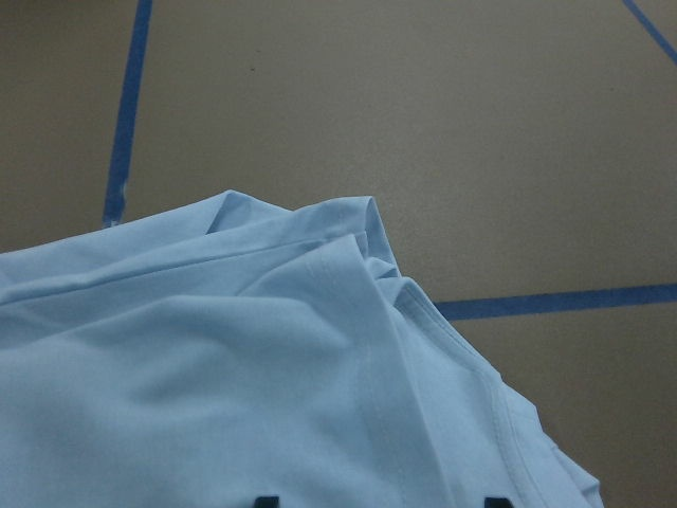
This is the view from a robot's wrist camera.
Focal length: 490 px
Can you tell me whether the spot at pixel (377, 92) or the spot at pixel (138, 186) is closer to the camera?
1: the spot at pixel (138, 186) 2: the spot at pixel (377, 92)
1

Can you tell me whether the spot at pixel (428, 196) or the spot at pixel (74, 360) is closer to the camera?
1: the spot at pixel (428, 196) 2: the spot at pixel (74, 360)
2

Can you tell me whether the spot at pixel (470, 258) or the spot at pixel (202, 55) is closer to the camera?
1: the spot at pixel (202, 55) 2: the spot at pixel (470, 258)
2

The spot at pixel (202, 55) to the spot at pixel (138, 186), how far?
1: 41 millimeters 2: 24 millimeters 3: 70 millimeters 4: 120 millimeters
4

How far from the camera would you say the spot at pixel (257, 132) is?
1: 288 millimeters 2: 625 millimeters
1

Calculate the distance from the spot at pixel (74, 360) to the spot at pixel (428, 196).
1: 188 millimeters 2: 119 millimeters
1

Tell me how far it is between the spot at pixel (470, 258) and the spot at pixel (257, 132).
1: 284 millimeters 2: 142 millimeters
2

